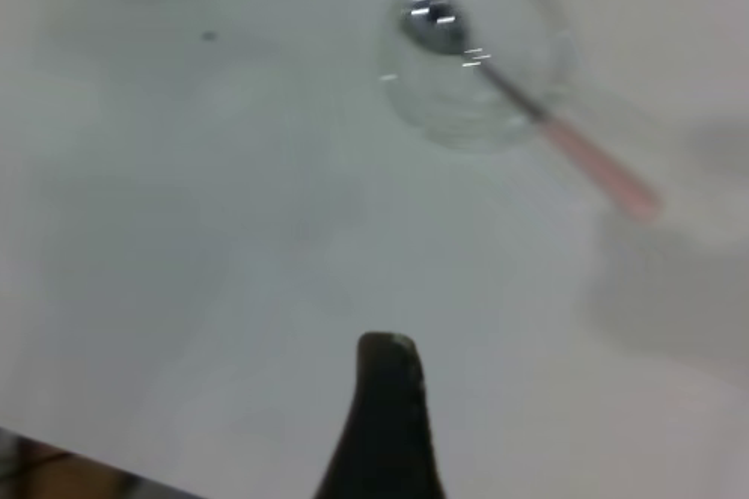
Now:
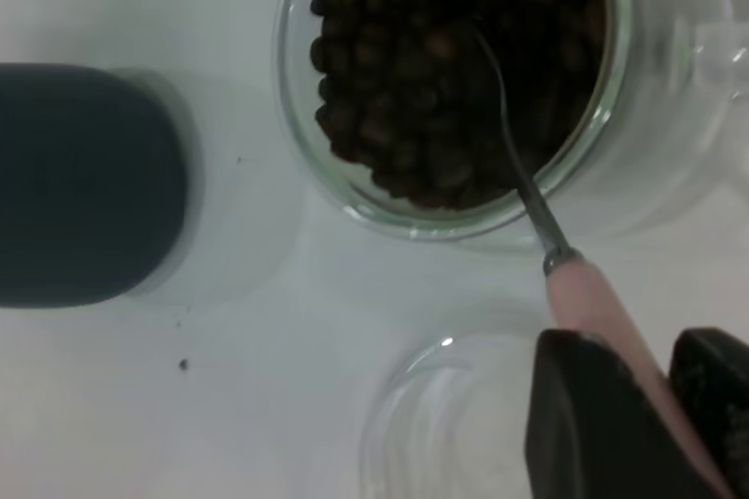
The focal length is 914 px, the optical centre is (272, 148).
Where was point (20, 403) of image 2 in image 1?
[40, 96]
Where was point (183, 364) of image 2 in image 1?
[207, 37]
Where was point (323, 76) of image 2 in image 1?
out of view
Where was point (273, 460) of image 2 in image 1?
[286, 87]
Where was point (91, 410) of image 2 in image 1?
[117, 87]
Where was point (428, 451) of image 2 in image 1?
[406, 55]
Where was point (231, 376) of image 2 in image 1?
[251, 37]
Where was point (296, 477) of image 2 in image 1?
[305, 94]
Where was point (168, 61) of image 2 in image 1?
out of view
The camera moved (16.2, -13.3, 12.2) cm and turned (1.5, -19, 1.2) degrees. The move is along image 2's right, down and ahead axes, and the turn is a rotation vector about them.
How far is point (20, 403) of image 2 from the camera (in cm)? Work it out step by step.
Same point in image 1: (40, 96)
Lens distortion: small
Corrected for the turn = (40, 96) rotated by (-1.5, 19, -1.2) degrees = (347, 123)
Parallax in x = 347 - 20 = 327 px
Pixels from centre = 347 - 272 = 75 px
Depth = (focal length · move right - pixels from centre · move ahead) / parallax = (914 · 16.2 - 75 · 12.2) / 327 = (14806.8 - 915) / 327 = 13891.8 / 327 = 42.5 cm
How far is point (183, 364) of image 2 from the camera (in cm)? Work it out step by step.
Same point in image 1: (207, 37)
Lens distortion: small
Corrected for the turn = (207, 37) rotated by (-1.5, 19, -1.2) degrees = (513, 56)
Parallax in x = 513 - 183 = 330 px
Pixels from centre = 513 - 272 = 241 px
Depth = (focal length · move right - pixels from centre · move ahead) / parallax = (914 · 16.2 - 241 · 12.2) / 330 = (14806.8 - 2940.2) / 330 = 11866.6 / 330 = 36.0 cm
